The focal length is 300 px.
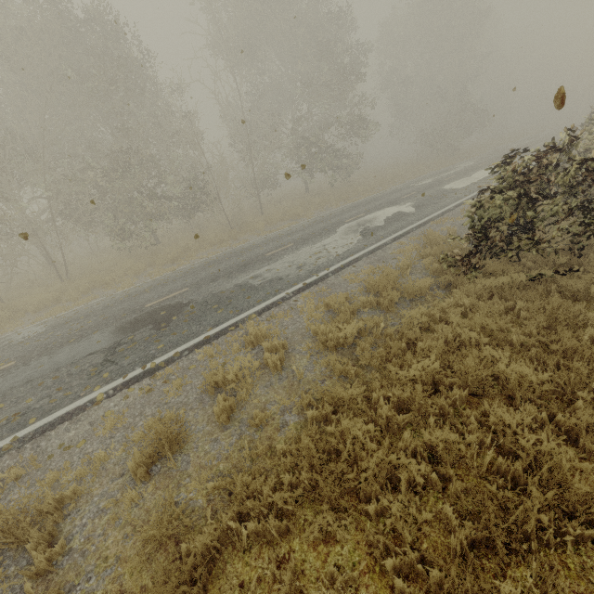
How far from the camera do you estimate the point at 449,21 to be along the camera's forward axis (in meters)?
28.4

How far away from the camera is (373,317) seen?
6598mm

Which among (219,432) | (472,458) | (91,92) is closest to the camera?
(472,458)

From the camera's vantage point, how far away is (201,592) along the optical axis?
303 cm

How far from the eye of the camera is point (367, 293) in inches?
318

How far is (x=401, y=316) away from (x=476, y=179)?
16261 millimetres

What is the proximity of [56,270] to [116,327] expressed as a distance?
1142cm

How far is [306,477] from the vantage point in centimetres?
376

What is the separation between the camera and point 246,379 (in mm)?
5852

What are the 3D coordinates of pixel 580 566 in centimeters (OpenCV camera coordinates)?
(261, 249, 274)

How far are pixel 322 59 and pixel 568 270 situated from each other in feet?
70.9

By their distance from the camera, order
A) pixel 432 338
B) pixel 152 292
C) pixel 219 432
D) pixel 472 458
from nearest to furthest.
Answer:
pixel 472 458 → pixel 219 432 → pixel 432 338 → pixel 152 292

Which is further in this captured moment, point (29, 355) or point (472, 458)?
point (29, 355)

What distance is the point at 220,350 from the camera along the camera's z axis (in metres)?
6.91

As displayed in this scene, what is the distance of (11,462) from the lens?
200 inches

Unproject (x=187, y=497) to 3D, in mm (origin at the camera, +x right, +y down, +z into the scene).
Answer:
(-1449, 2671, 3947)

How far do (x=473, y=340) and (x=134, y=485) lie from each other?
5770 millimetres

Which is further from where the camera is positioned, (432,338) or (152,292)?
(152,292)

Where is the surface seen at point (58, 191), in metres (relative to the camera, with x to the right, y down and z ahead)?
(-12.54, -5.55, 15.64)

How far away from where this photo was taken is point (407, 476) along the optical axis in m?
3.54

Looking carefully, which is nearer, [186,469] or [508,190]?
[186,469]
